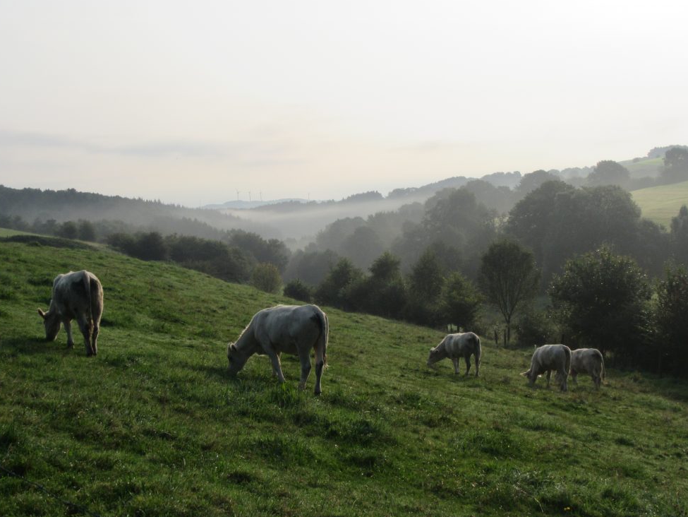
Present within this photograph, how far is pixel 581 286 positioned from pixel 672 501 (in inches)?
1549

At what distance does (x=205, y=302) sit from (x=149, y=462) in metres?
24.3

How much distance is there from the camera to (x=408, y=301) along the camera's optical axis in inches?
2613

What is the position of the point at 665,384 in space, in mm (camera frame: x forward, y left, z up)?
(35897, -21749, -8531)

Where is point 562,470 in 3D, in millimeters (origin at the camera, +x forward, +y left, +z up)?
(12463, -5152, -4983)

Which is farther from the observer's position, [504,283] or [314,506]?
[504,283]

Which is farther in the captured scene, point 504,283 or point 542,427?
point 504,283

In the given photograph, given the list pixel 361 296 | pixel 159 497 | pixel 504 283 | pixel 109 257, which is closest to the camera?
pixel 159 497

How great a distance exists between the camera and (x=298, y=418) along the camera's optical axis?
1215 centimetres

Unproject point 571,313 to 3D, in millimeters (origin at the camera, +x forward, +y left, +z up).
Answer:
(47978, -20608, -4968)

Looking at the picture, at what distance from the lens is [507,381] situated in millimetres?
25636

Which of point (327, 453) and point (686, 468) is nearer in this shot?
point (327, 453)

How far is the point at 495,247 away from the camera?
59867 mm

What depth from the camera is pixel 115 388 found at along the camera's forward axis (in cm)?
1147

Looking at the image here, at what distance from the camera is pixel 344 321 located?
4099 centimetres

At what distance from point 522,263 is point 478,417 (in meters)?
46.3

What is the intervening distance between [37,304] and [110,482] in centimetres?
1602

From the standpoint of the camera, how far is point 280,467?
963cm

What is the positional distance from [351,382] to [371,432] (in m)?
5.83

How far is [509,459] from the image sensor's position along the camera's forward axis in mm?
12576

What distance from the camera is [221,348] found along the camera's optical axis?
66.5ft

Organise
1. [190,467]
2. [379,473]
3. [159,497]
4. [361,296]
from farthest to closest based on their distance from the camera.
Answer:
[361,296] > [379,473] > [190,467] > [159,497]

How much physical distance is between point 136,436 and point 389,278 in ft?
211
